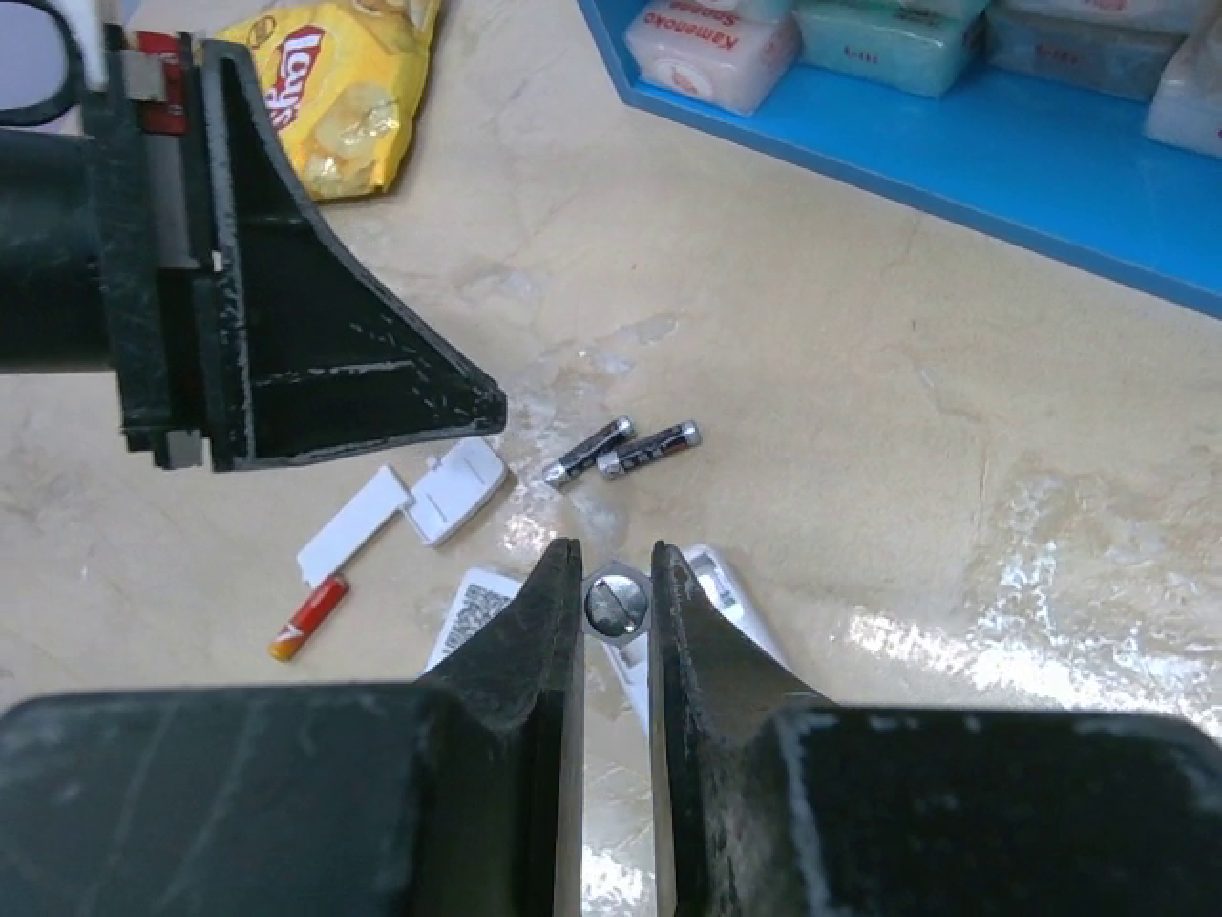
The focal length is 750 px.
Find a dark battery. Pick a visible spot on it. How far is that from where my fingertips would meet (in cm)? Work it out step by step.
Where the fingertips would meet: at (619, 560), depth ≈ 14.9 cm
Dark battery: at (680, 438), depth ≈ 30.1 cm
Forward = object depth - fingertip depth = 30.1 - 14.9 = 15.2 cm
Right of the fingertips ≈ 2.3 cm
Down from the fingertips ≈ -3.1 cm
Total distance = sqrt(forward^2 + right^2 + down^2) = sqrt(15.2^2 + 2.3^2 + (-3.1)^2) = 15.7 cm
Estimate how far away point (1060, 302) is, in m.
0.274
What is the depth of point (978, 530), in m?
0.256
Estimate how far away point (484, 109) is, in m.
0.424
